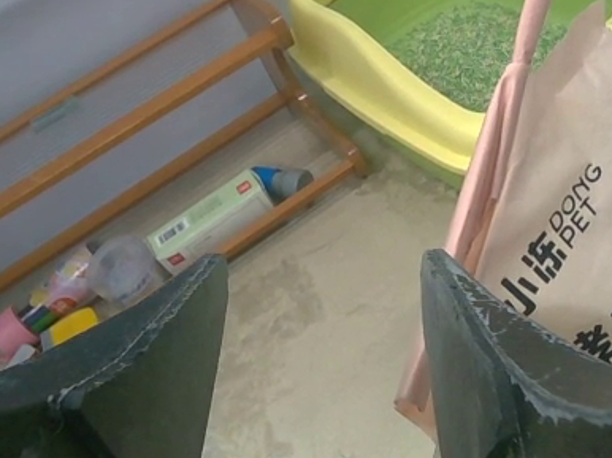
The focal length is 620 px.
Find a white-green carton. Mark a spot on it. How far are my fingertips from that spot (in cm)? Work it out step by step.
Where the fingertips would meet: at (322, 263), depth ≈ 14.8 cm
White-green carton: at (198, 232), depth ≈ 54.7 cm
Ahead = object depth − fingertip depth = 54.7 − 14.8 = 39.9 cm
Right of the fingertips ≈ -13.2 cm
Down from the fingertips ≈ 4.0 cm
Straight-line distance = √(ahead² + right² + down²) = √(39.9² + (-13.2)² + 4.0²) = 42.2 cm
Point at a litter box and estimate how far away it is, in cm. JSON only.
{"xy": [406, 7], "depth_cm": 74.6}
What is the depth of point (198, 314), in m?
0.12
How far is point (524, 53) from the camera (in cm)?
20.0
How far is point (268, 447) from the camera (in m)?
0.44
